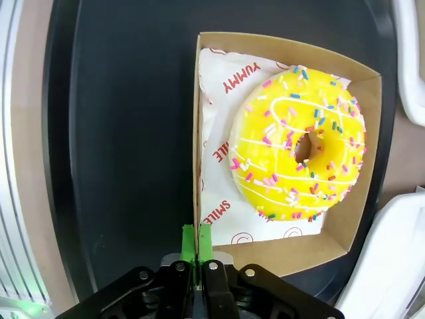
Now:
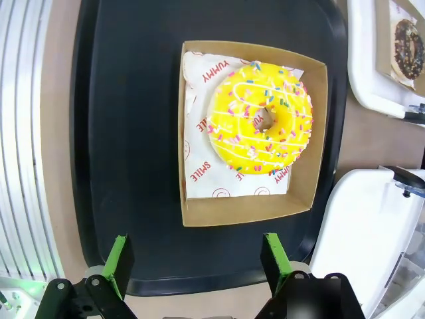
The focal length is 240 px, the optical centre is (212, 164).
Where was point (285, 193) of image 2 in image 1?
[319, 232]
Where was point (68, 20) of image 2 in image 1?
[41, 14]
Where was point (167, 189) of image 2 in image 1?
[174, 233]
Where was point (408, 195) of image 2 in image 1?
out of view
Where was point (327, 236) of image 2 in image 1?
[361, 274]
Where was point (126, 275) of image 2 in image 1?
on the gripper
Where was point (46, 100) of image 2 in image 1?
[16, 119]
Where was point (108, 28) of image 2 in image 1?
[91, 19]
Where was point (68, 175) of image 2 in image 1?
[48, 214]
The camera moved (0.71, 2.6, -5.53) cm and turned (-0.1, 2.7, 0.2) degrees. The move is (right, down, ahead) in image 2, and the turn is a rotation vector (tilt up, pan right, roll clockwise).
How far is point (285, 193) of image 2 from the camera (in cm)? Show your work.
Match in image 1: (319, 232)
Lens distortion: too large to triangulate
Depth: about 24.8 cm
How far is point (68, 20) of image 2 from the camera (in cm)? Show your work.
Match in image 1: (41, 14)
Lens distortion: too large to triangulate
Depth: about 15.5 cm
